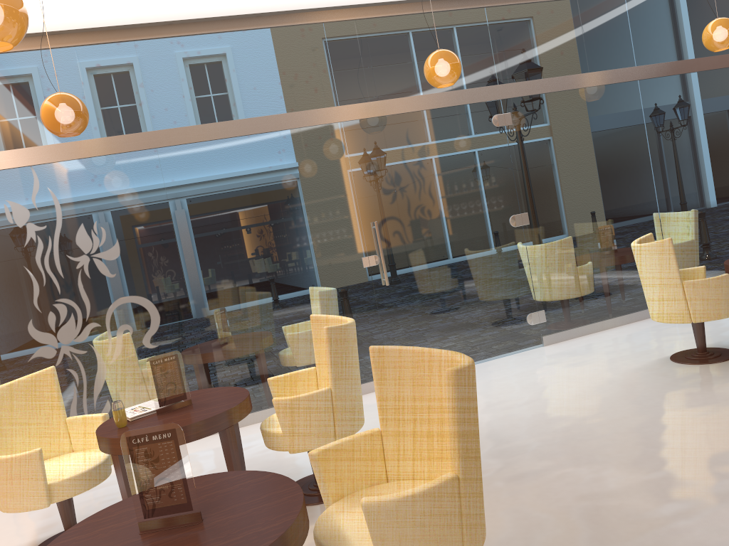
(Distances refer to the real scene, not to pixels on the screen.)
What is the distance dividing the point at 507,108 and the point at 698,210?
8.25 ft

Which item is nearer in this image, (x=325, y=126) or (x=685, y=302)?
(x=685, y=302)

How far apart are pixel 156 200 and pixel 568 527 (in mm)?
4029

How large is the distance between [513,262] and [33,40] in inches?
183

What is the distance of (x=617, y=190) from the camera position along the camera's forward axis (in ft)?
21.6

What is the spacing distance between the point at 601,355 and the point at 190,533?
454 cm

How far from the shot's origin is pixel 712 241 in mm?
6949

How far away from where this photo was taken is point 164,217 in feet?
17.5

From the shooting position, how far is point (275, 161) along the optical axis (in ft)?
18.3

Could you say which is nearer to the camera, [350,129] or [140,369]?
[140,369]

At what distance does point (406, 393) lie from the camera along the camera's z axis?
2.60m

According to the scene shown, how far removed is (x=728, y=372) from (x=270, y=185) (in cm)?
390

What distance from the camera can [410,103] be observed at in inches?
233

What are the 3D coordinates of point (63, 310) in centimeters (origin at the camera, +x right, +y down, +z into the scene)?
(-244, 30, 512)

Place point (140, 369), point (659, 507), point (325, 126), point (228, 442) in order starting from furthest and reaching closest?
point (325, 126), point (140, 369), point (228, 442), point (659, 507)

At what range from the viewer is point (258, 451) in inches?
189

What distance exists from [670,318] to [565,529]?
2580 mm

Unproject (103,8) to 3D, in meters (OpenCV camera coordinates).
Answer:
(-2.10, -2.14, 5.09)

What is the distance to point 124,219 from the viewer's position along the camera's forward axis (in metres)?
5.24

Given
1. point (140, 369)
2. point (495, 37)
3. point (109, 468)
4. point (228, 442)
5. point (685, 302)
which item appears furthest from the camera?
point (495, 37)

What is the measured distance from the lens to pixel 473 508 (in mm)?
2113

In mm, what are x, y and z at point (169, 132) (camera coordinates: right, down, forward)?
(-1647, -1185, 5321)

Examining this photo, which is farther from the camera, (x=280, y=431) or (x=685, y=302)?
(x=685, y=302)
